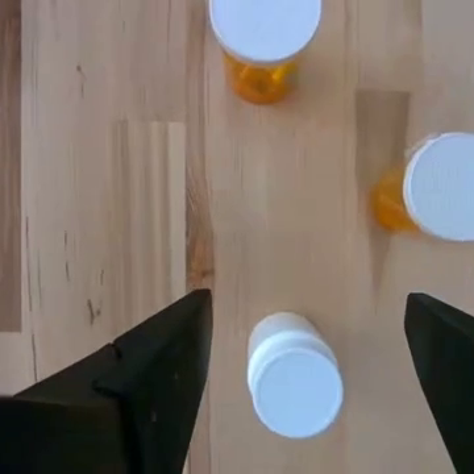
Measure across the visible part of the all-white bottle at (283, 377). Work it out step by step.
Real size: about 3.6 cm
Endpoints: (248, 386), (336, 364)
Size in pixels = sqrt((336 - 248)^2 + (386 - 364)^2) = 91 px
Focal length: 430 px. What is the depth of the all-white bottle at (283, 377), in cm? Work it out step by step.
Depth = focal length * real size / size in pixels = 430 * 3.6 / 91 = 17.0 cm
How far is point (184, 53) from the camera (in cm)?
23.1
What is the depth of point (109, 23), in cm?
22.9
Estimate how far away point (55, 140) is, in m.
0.23
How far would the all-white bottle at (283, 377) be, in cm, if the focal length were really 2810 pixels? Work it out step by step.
Depth = focal length * real size / size in pixels = 2810 * 3.6 / 91 = 111.2 cm
